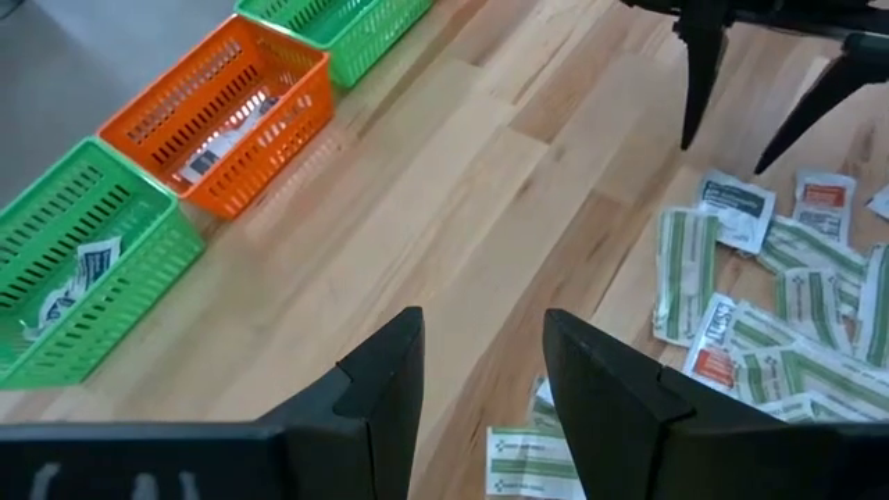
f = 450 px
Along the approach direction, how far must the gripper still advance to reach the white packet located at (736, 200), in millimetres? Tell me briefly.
Looks like 194 mm.

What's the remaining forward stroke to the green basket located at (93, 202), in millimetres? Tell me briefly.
Still 234 mm.

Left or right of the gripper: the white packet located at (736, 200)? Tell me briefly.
Right, judging by the image.

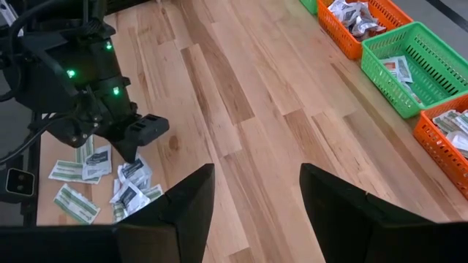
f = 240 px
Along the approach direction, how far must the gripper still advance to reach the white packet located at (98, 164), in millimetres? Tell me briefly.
Looks like 272 mm.

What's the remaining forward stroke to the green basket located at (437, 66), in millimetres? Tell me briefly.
Still 312 mm.

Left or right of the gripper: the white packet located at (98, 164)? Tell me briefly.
Left, judging by the image.

